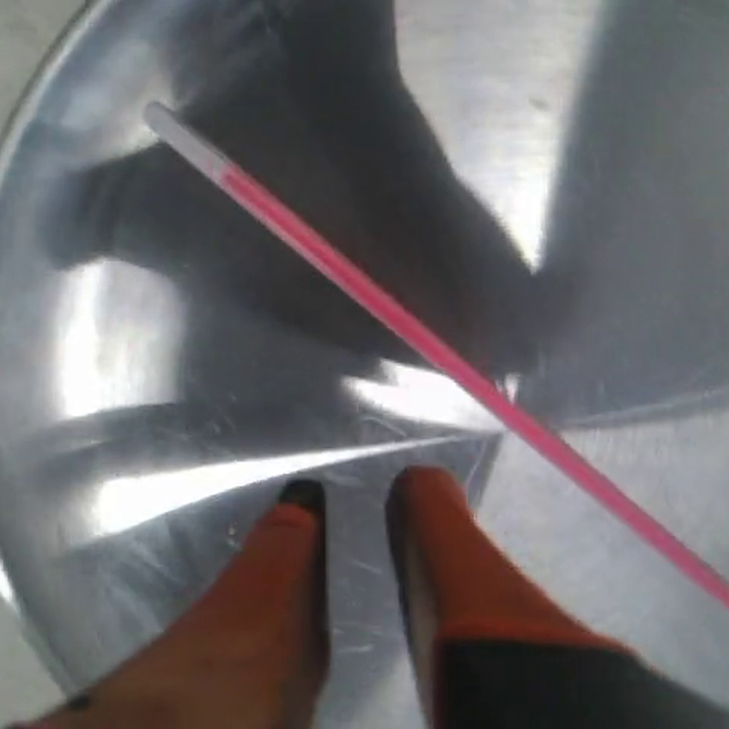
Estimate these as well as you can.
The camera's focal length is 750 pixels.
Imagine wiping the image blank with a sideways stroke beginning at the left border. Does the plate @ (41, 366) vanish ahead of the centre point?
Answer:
yes
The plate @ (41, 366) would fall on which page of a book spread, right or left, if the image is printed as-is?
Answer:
left
